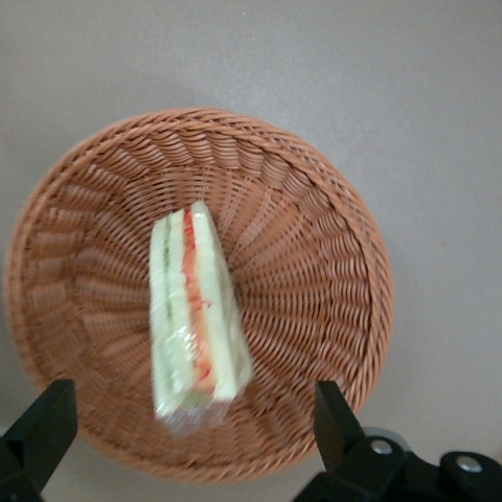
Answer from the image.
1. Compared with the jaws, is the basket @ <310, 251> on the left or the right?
right
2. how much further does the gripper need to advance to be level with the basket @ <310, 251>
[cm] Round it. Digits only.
17
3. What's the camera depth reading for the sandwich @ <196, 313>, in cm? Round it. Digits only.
26
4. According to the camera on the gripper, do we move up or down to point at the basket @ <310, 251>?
up
